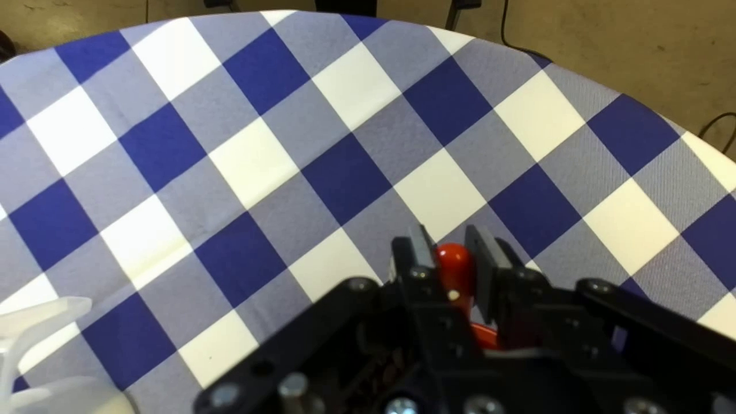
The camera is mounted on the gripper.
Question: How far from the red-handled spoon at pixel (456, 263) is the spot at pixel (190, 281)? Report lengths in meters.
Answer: 0.175 m

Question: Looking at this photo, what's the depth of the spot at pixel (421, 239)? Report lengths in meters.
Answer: 0.156 m

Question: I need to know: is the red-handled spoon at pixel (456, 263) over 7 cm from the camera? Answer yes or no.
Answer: yes

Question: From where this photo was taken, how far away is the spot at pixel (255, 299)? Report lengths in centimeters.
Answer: 25.7 cm

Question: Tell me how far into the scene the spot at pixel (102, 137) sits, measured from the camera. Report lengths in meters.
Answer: 0.268 m

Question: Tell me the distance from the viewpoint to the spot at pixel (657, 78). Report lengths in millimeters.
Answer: 1044 mm

